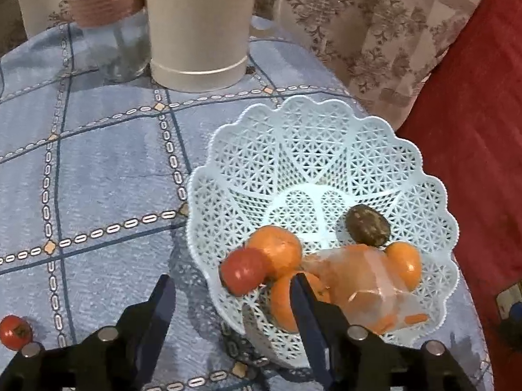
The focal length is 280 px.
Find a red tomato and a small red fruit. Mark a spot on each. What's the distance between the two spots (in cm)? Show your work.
Red tomato: at (244, 269), depth ≈ 15.8 cm
Small red fruit: at (14, 332), depth ≈ 14.2 cm
Difference in the image plane ≈ 17.9 cm
Depth difference = 15.8 - 14.2 = 1.6 cm
Distance = sqrt(difference in the image plane^2 + depth difference^2) = sqrt(17.9^2 + 1.6^2) = 18.0 cm
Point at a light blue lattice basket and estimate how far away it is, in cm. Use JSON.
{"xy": [324, 147], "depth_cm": 24.0}
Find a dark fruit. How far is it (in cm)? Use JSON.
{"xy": [367, 223], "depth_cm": 19.9}
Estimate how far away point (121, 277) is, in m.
0.192
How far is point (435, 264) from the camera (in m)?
0.176
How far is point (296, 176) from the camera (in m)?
0.242
